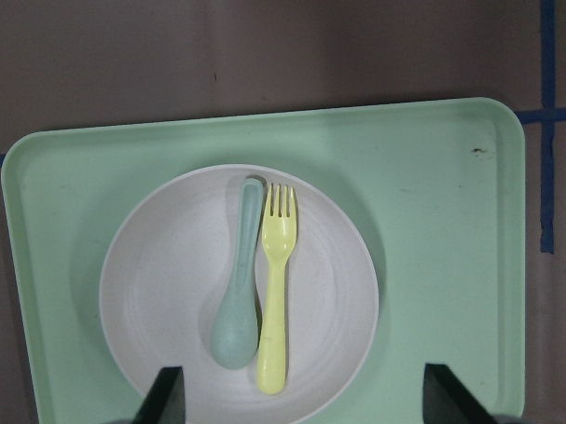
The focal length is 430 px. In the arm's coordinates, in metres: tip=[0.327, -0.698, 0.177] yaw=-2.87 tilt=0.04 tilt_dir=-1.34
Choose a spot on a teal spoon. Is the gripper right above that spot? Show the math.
Teal spoon: pixel (235, 330)
Going straight down, the gripper lands at: (287, 289)
Error right in the picture: about -0.040 m
Error up in the picture: about -0.030 m
Picture right, in the arm's axes = (cos(yaw), sin(yaw)) = (cos(-2.87), sin(-2.87)) = (-0.963, -0.268)
Picture up, in the arm's axes = (-sin(yaw), cos(yaw)) = (0.268, -0.963)
Move = error right * picture right + error up * picture up = -0.040 * (-0.963, -0.268) + (-0.030) * (0.268, -0.963) = (0.030, 0.040) m
Target = tip + move = (0.327, -0.698) + (0.030, 0.040) = (0.357, -0.658) m
Length of the move = sqrt(0.030^2 + 0.040^2) = 0.050 m
Lined up (within 0.02 m)? 0.050 >= 0.02, so no
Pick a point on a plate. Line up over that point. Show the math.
Plate: pixel (171, 252)
Going straight down, the gripper lands at: (287, 289)
Error right in the picture: about -0.085 m
Error up in the picture: about 0.030 m
Picture right, in the arm's axes = (cos(yaw), sin(yaw)) = (cos(-2.87), sin(-2.87)) = (-0.963, -0.268)
Picture up, in the arm's axes = (-sin(yaw), cos(yaw)) = (0.268, -0.963)
Move = error right * picture right + error up * picture up = -0.085 * (-0.963, -0.268) + 0.030 * (0.268, -0.963) = (0.090, -0.006) m
Target = tip + move = (0.327, -0.698) + (0.090, -0.006) = (0.417, -0.704) m
Length of the move = sqrt(0.090^2 + (-0.006)^2) = 0.090 m
Lined up to begin with (within 0.02 m)? 0.090 >= 0.02, so no
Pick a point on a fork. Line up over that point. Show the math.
Fork: pixel (279, 225)
Going straight down, the gripper lands at: (287, 289)
Error right in the picture: about -0.005 m
Error up in the picture: about 0.048 m
Picture right, in the arm's axes = (cos(yaw), sin(yaw)) = (cos(-2.87), sin(-2.87)) = (-0.963, -0.268)
Picture up, in the arm's axes = (-sin(yaw), cos(yaw)) = (0.268, -0.963)
Move = error right * picture right + error up * picture up = -0.005 * (-0.963, -0.268) + 0.048 * (0.268, -0.963) = (0.018, -0.045) m
Target = tip + move = (0.327, -0.698) + (0.018, -0.045) = (0.345, -0.743) m
Length of the move = sqrt(0.018^2 + (-0.045)^2) = 0.048 m
Lined up to begin with (within 0.02 m)? 0.048 >= 0.02, so no
